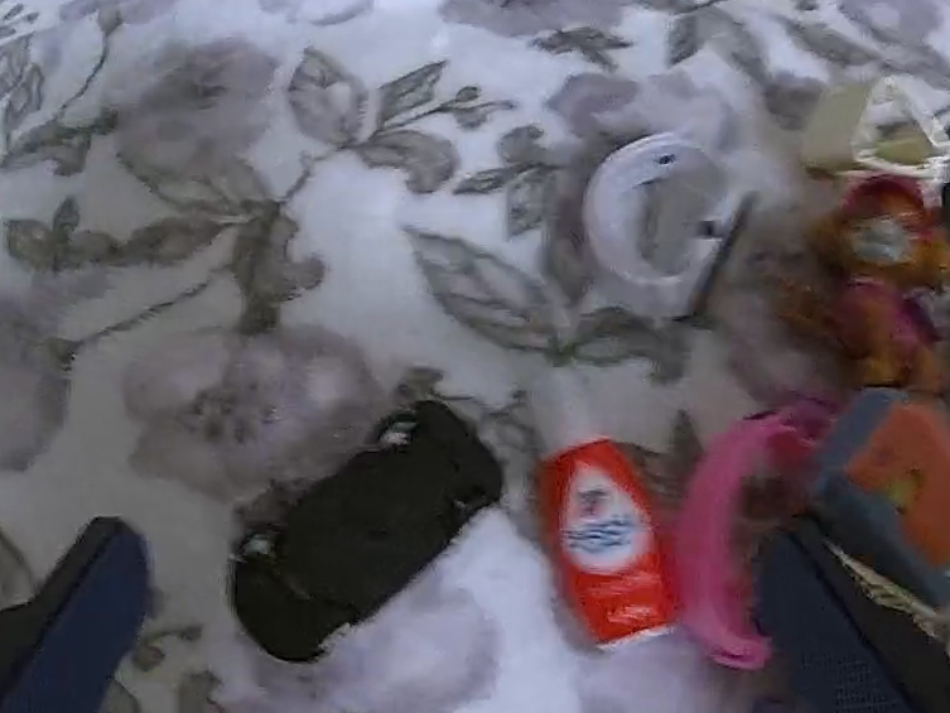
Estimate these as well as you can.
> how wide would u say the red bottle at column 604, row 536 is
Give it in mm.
28 millimeters.
